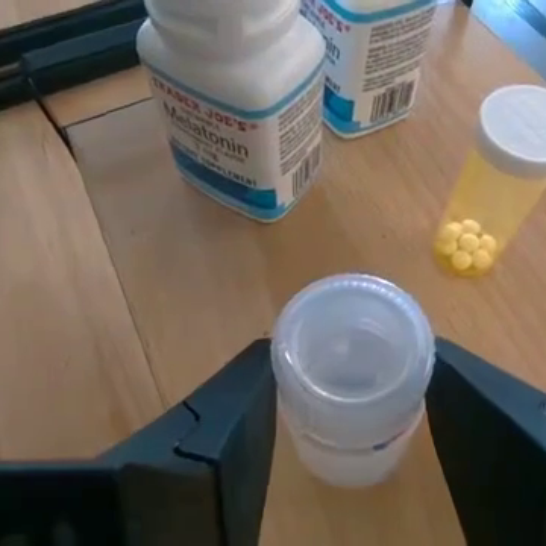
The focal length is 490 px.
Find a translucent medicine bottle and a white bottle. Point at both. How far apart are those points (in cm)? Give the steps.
Translucent medicine bottle: pixel (531, 137), depth ≈ 12.0 cm
White bottle: pixel (231, 52), depth ≈ 12.1 cm
Offset across the image ≈ 7.7 cm
Depth offset = 12.1 − 12.0 = 0.1 cm
Straight-line distance = √(offset across the image² + depth offset²) = √(7.7² + 0.1²) = 7.7 cm
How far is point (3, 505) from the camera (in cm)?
3.5
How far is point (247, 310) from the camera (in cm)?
16.3
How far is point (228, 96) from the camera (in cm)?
13.1
